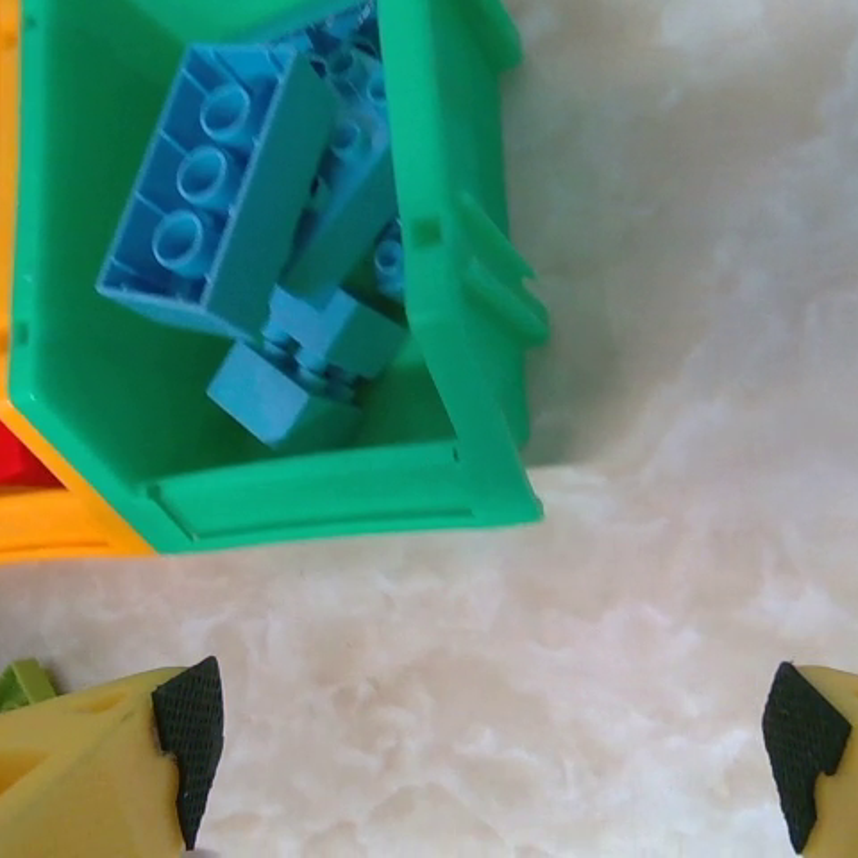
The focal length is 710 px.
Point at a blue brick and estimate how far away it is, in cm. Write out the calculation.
Location: (202, 245)
Opposite edges: (146, 156), (299, 212)
Size in the image = √((299 - 146)² + (212 - 156)²) = 163 px
Real size ≈ 3.7 cm
Distance = focal length · real size / size in the image = 710 · 3.7 / 163 = 16.1 cm
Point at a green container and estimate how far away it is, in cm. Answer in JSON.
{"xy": [111, 383], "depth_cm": 19.3}
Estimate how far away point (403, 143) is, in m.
0.140
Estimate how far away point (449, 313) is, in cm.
13.4
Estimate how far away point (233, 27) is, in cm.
22.0
